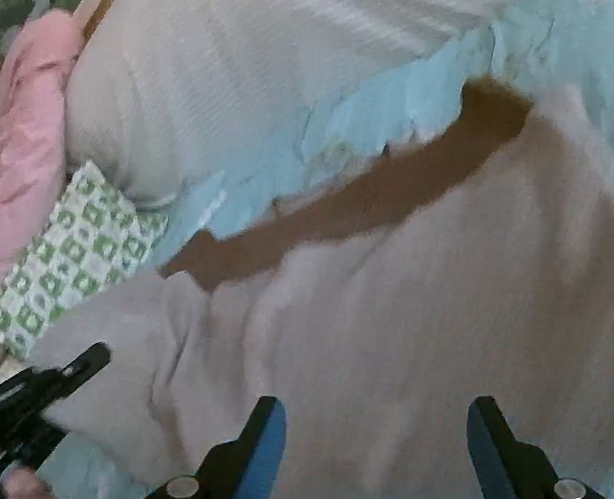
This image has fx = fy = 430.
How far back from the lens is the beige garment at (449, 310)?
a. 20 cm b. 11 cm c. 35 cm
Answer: a.
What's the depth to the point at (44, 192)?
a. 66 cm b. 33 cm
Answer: a.
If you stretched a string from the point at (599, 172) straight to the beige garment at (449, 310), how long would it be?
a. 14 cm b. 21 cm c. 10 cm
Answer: c.
